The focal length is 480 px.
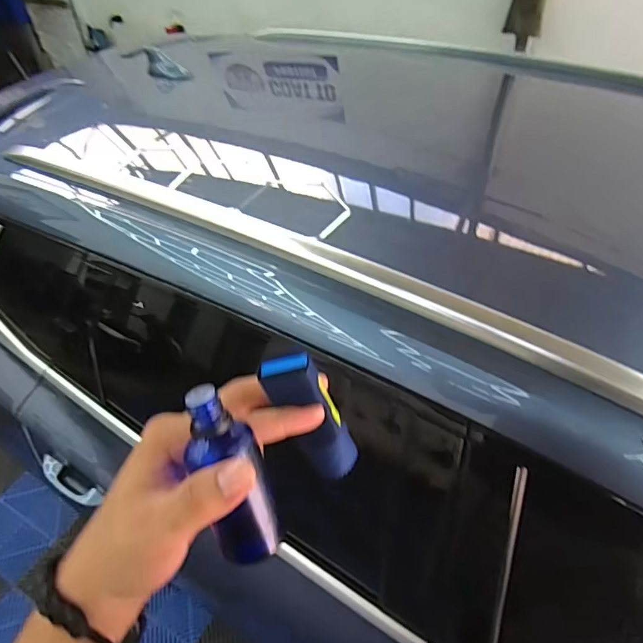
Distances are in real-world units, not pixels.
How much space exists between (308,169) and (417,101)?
688mm

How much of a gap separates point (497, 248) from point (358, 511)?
1.449 metres

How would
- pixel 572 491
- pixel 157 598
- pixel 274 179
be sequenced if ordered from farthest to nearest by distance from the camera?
pixel 274 179, pixel 157 598, pixel 572 491

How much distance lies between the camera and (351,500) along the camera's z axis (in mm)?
1082

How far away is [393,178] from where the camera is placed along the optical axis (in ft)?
8.142

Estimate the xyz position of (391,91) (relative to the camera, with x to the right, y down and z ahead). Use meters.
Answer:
(0.378, -1.232, 2.535)

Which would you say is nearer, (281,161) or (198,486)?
(198,486)

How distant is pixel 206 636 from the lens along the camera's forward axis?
67.95 inches

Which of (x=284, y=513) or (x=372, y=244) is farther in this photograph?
(x=372, y=244)

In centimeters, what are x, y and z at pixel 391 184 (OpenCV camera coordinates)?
(36.7, -71.0, 246.5)

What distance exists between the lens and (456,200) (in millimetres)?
2297

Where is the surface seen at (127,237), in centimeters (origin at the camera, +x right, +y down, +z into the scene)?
(-43.1, -18.6, 108.2)

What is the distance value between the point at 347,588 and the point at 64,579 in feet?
2.214

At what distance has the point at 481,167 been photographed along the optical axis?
7.774 feet

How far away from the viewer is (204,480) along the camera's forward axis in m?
0.223

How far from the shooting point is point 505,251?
2.076m

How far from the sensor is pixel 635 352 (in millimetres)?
1691

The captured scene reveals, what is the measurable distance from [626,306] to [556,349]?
1.352 metres

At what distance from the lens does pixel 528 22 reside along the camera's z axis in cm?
215.7

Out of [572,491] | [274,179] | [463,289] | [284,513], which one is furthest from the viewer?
[274,179]

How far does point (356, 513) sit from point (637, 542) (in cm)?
54.2

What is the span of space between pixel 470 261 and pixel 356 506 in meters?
1.474

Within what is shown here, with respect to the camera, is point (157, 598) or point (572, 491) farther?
point (157, 598)
